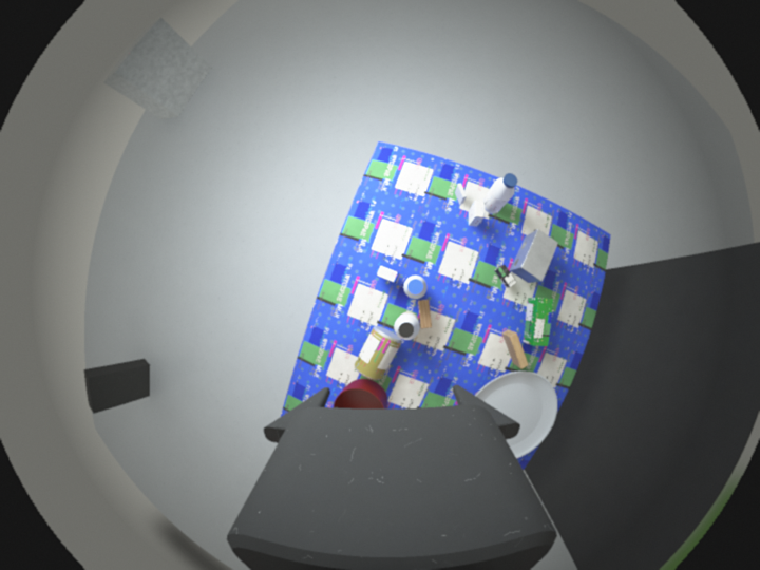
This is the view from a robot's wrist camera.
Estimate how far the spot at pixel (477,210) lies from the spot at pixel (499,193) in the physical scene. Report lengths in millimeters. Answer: 64 millimeters
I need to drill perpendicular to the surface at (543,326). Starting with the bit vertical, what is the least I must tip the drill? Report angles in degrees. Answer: 0 deg
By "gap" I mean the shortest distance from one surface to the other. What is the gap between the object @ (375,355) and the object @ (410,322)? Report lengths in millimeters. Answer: 12 millimeters
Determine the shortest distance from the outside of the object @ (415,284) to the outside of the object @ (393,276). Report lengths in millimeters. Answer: 23 millimeters
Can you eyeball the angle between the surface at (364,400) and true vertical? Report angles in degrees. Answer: 90 deg
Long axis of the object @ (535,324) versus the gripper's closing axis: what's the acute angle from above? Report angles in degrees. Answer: 83 deg
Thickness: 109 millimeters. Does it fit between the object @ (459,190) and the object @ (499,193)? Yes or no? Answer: No
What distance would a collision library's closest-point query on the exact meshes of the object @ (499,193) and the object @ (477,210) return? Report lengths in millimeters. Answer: 24 millimeters
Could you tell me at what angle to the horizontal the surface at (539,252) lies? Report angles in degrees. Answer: 0 deg
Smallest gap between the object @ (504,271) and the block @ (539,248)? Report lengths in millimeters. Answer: 13 millimeters
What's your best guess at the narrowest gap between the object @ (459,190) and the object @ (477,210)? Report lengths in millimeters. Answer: 25 millimeters
